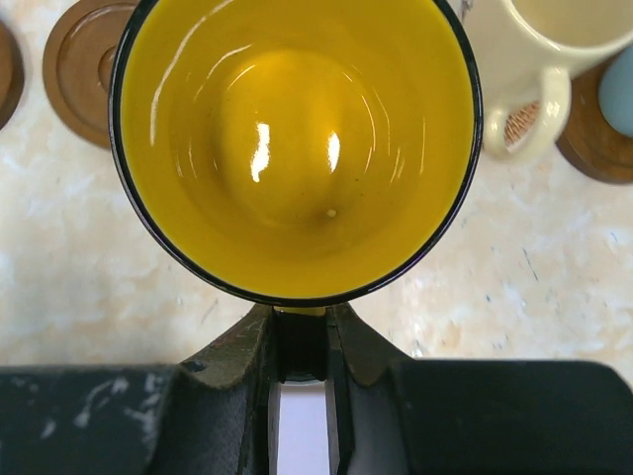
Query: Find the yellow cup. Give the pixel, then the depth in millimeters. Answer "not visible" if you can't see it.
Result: (297,147), 126 mm
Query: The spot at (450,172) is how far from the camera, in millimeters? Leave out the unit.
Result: 99
